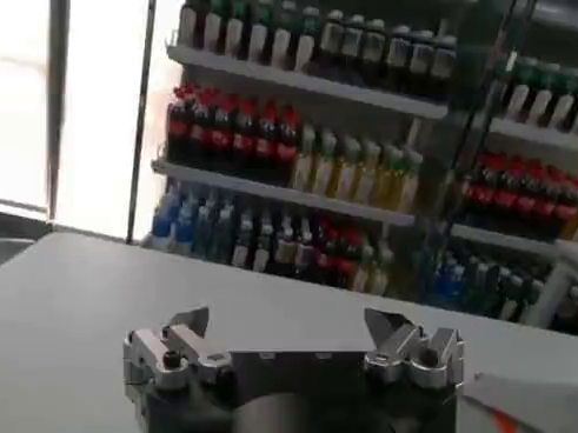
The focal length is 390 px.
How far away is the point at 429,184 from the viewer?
4.253 ft

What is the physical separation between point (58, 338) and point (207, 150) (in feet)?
3.202

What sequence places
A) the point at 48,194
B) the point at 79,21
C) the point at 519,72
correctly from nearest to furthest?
the point at 519,72
the point at 79,21
the point at 48,194

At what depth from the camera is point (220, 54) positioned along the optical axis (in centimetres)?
121.0

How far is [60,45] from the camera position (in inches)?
66.90

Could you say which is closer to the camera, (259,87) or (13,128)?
(259,87)

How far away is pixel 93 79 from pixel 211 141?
973mm

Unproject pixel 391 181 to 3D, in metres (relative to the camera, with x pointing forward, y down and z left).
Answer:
(1.312, -0.115, -0.337)

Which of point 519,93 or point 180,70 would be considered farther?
point 180,70

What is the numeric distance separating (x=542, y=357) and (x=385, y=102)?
0.872m

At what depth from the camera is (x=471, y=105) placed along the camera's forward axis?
1135mm

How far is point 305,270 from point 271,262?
0.123m

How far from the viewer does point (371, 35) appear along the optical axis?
3.933 ft

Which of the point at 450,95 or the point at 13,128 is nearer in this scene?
the point at 450,95

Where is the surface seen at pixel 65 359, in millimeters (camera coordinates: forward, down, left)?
(327, 126, 197)

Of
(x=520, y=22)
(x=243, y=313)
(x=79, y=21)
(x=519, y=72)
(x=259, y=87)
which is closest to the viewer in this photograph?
(x=243, y=313)

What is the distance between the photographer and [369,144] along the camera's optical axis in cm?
131.9

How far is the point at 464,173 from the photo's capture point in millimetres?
1179

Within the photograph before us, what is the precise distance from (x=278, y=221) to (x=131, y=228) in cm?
52.2

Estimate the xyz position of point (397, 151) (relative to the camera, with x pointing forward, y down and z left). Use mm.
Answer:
(1297, -213, -352)

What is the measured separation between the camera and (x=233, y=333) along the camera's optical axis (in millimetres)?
420

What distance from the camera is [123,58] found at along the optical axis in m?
1.773

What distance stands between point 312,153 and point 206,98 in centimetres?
40.4
